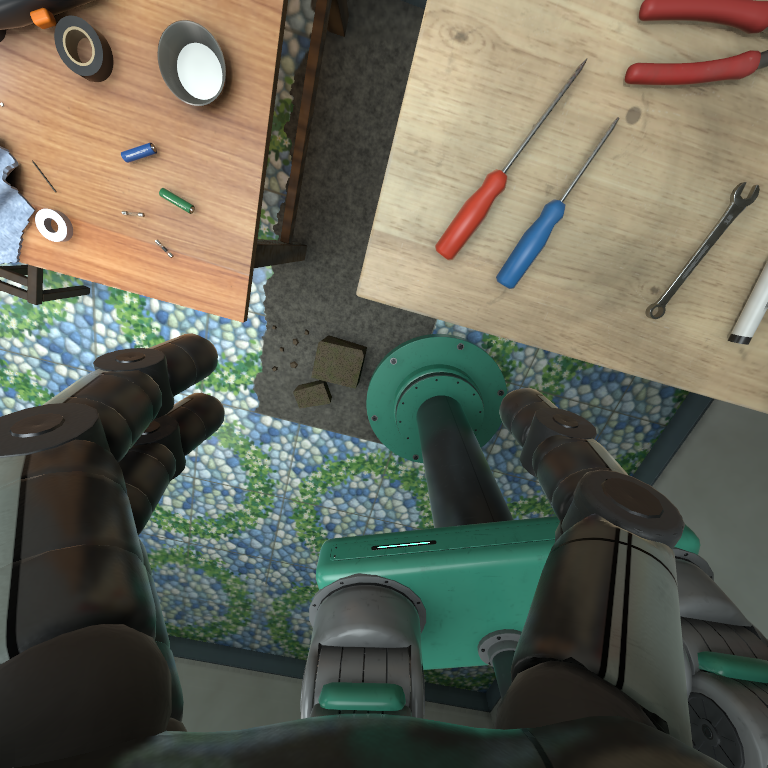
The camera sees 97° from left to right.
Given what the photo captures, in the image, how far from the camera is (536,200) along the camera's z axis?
32.8 cm

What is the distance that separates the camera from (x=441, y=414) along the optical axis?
1.05 m

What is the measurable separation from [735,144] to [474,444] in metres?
0.72

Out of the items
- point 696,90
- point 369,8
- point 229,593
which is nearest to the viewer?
point 696,90

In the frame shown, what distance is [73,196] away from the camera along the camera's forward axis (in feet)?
1.76

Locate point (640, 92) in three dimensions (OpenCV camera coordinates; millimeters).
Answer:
(224, -255, 296)

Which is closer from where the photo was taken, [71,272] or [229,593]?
[71,272]

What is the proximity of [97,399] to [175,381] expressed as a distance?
0.03 metres

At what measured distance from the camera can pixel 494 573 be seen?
0.50 metres

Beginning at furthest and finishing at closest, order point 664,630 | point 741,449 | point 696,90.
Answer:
point 741,449 > point 696,90 > point 664,630

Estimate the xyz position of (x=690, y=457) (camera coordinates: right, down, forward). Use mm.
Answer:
(1142, 274, 1261)

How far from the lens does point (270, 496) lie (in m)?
1.53

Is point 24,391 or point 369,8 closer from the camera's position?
point 369,8

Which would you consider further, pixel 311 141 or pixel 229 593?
pixel 229 593

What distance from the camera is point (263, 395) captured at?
1.34 meters

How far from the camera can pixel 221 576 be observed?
1.73m

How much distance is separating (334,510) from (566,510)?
1.59 metres

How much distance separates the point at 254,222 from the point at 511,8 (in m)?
0.42

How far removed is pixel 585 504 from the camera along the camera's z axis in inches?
3.03

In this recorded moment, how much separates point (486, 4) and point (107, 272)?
25.36 inches

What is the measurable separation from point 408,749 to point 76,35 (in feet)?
2.56

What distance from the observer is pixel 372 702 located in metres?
0.40

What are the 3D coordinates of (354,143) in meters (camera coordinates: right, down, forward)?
(-0.089, -0.728, 1.025)
